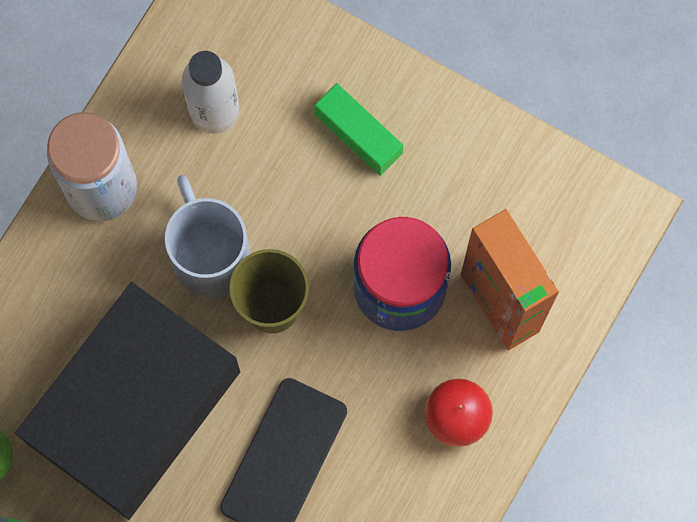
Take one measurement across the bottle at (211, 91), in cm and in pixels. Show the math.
True span ≈ 4.8 cm
Edges: (185, 98), (235, 85)
Apparent span = √((235 − 185)² + (98 − 85)²) = 52 px
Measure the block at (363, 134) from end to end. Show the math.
True span ≈ 9.2 cm
Edges: (323, 96), (393, 161)
Apparent span = √((393 − 323)² + (161 − 96)²) = 96 px
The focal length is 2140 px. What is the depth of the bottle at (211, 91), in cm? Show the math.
Distance from the camera = focal length × true span ÷ apparent span = 2140 × 4.8 ÷ 52 = 197.5 cm
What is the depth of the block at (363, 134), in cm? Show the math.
Distance from the camera = focal length × true span ÷ apparent span = 2140 × 9.2 ÷ 96 = 205.1 cm
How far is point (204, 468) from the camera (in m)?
2.010
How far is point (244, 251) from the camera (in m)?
1.962
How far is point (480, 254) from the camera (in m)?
1.892
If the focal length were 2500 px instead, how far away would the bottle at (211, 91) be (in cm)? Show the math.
Distance from the camera = focal length × true span ÷ apparent span = 2500 × 4.8 ÷ 52 = 230.8 cm
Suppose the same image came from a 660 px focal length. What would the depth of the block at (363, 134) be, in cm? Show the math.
Distance from the camera = focal length × true span ÷ apparent span = 660 × 9.2 ÷ 96 = 63.2 cm
